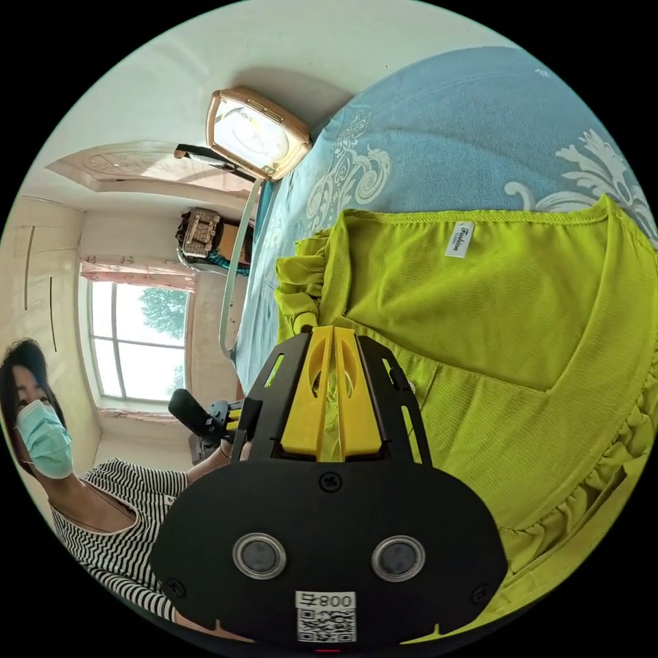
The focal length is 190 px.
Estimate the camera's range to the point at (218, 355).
351.8 centimetres
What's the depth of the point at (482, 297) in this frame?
12.9 centimetres
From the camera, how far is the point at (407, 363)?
19.0 centimetres
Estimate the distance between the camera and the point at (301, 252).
36.4 centimetres
